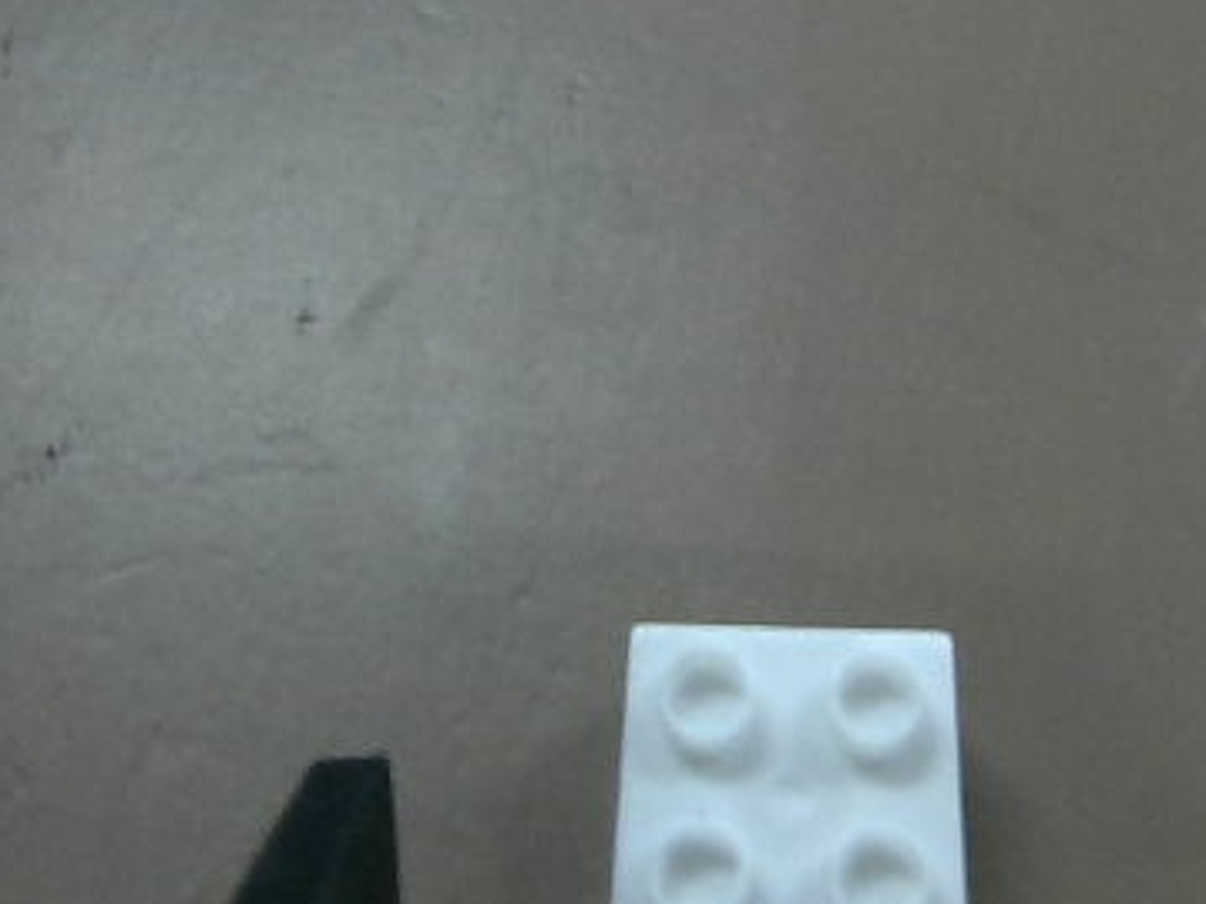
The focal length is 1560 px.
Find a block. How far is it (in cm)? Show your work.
Location: (787, 848)
Endpoints: (619, 816), (958, 825)
Size in pixels = √((958 - 619)² + (825 - 816)²) = 339 px
Actual size ≈ 3.1 cm
Depth = focal length · actual size / size in pixels = 1560 · 3.1 / 339 = 14.3 cm
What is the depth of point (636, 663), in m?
0.15
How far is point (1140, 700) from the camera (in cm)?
17.0
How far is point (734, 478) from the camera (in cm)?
18.4
